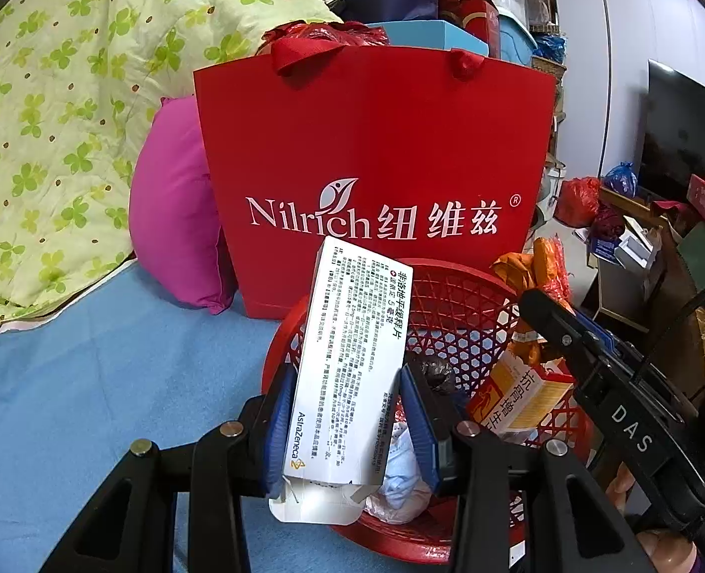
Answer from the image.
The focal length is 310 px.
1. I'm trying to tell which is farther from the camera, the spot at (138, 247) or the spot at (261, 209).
spot at (138, 247)
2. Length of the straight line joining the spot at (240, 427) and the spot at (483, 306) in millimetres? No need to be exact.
253
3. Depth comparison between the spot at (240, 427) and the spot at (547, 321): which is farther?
spot at (547, 321)
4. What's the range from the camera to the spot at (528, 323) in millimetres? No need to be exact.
144
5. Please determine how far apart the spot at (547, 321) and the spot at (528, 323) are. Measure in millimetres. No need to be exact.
14
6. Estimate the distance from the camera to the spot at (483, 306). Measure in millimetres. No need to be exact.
273
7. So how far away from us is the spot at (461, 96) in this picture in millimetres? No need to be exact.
191
